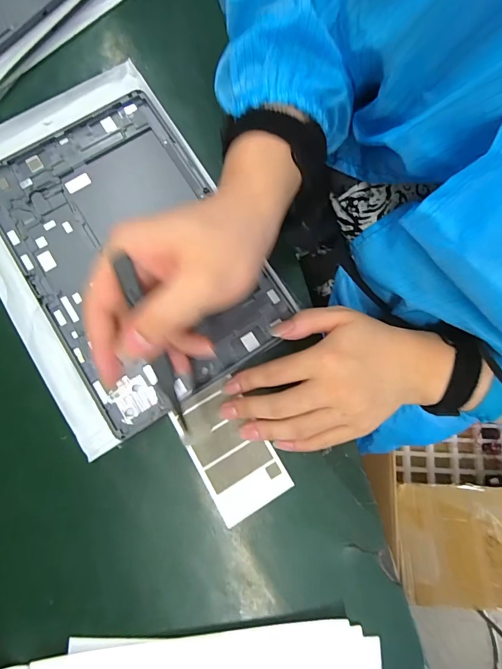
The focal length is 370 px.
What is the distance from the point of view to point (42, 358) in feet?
0.943

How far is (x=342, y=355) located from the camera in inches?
10.47

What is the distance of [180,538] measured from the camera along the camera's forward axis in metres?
0.282

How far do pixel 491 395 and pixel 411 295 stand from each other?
0.324 feet

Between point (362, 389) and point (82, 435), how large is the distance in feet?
0.694

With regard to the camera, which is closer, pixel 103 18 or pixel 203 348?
pixel 203 348

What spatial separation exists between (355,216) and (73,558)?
13.69 inches

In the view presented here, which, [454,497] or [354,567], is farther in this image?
[454,497]

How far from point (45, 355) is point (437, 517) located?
0.759 meters

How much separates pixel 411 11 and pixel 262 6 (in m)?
0.125

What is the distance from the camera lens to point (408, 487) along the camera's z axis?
29.43 inches

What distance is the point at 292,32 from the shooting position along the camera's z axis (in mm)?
220

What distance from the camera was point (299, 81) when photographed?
9.01 inches

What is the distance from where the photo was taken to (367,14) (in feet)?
0.599

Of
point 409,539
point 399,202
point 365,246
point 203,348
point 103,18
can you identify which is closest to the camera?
point 203,348

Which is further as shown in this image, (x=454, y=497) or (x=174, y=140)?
(x=454, y=497)

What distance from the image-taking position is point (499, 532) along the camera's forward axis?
0.735 meters

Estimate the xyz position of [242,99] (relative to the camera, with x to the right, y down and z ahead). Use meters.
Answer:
(-0.006, -0.153, 0.235)

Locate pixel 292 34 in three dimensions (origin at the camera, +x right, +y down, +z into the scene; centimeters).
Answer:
(2.5, -18.4, 22.1)

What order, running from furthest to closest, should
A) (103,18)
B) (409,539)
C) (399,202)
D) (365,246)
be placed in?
(409,539)
(103,18)
(365,246)
(399,202)

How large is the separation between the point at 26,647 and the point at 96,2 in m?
0.540

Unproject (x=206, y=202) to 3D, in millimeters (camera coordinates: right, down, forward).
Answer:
(-25, -75, 207)

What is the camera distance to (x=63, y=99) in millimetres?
318
